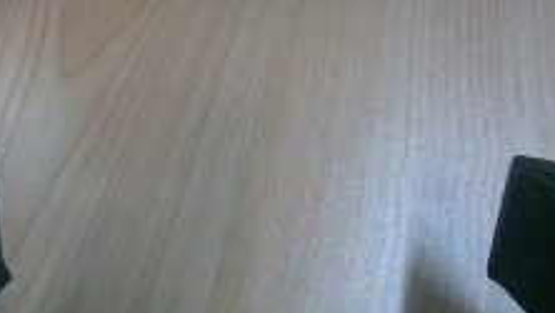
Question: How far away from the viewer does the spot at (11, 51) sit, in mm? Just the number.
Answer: 129

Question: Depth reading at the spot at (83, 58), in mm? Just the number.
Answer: 130

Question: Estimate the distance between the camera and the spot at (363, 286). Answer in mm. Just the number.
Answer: 109

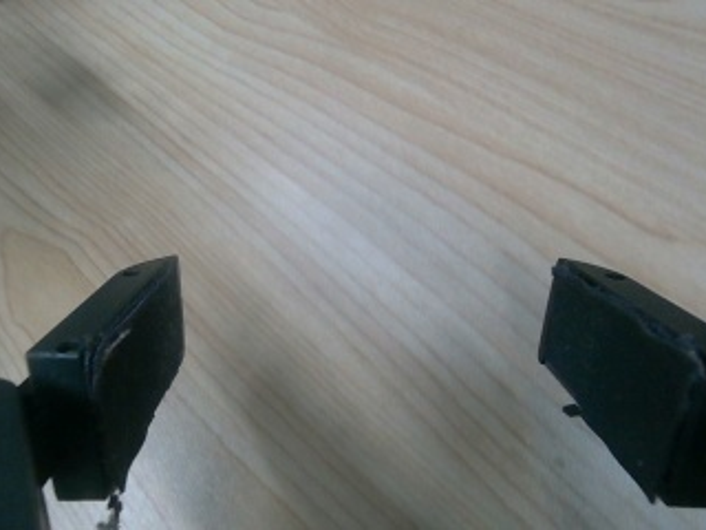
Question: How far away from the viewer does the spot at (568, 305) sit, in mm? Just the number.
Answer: 91

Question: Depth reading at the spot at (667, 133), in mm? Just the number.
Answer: 151

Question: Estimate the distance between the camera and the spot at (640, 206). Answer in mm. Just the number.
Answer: 139

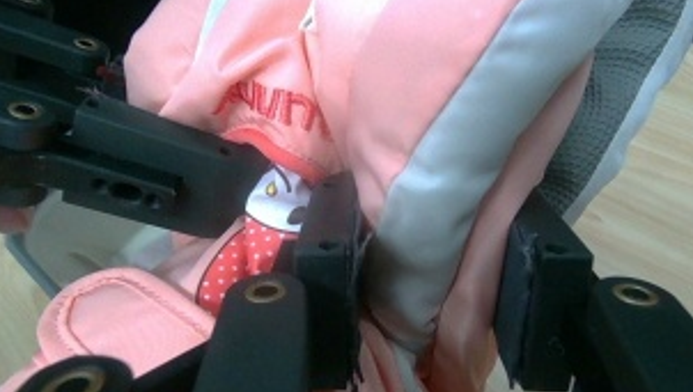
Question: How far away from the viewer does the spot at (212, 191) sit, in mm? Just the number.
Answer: 92

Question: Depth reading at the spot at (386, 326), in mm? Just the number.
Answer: 91

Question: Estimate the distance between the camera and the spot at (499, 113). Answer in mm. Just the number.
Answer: 73

